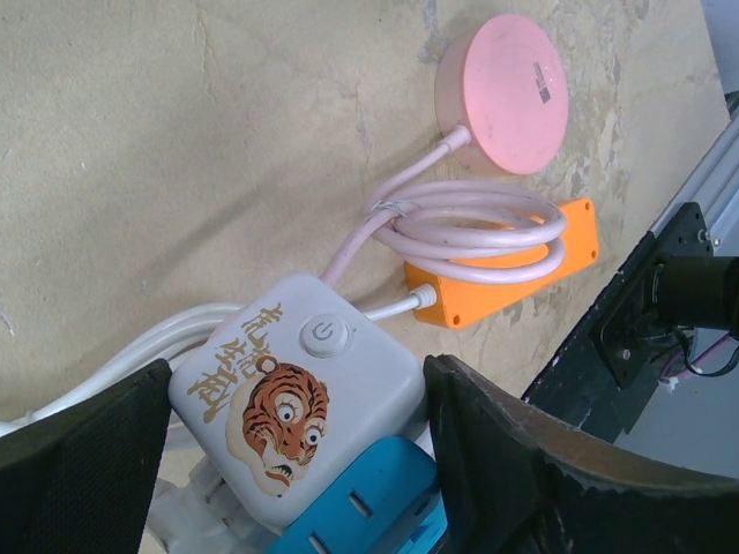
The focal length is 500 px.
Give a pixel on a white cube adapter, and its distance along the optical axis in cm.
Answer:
(298, 391), 12.4 cm

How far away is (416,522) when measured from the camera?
0.115 metres

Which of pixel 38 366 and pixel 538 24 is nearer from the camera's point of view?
pixel 38 366

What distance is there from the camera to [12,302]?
7.68 inches

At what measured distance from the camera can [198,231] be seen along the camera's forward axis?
239 mm

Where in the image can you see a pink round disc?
[516,91]

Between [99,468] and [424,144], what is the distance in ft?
0.890

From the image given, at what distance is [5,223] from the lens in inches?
7.58

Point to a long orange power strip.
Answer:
[576,237]

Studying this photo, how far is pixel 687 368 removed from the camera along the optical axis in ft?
1.654

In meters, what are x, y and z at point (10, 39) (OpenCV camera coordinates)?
(-0.146, -0.097, 0.191)

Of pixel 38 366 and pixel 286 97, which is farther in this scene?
pixel 286 97

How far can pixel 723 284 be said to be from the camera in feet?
1.352

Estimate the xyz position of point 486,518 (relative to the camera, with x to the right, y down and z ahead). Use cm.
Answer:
(2.5, 5.2, 10.7)

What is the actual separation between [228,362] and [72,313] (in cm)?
12.2

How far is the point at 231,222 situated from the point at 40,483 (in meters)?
0.186

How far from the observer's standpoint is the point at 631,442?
46.5cm

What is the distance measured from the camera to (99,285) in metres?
0.214

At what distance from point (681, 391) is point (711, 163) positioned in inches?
9.49

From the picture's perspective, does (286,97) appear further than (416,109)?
No
